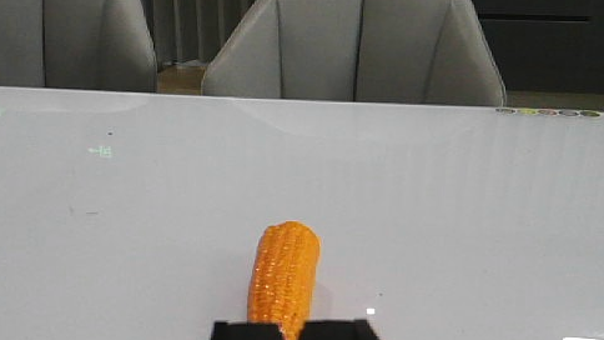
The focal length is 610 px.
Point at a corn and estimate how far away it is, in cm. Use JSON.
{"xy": [283, 271], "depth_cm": 41.1}
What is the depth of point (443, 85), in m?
0.99
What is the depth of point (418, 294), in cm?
46.1
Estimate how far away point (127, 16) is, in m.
1.13
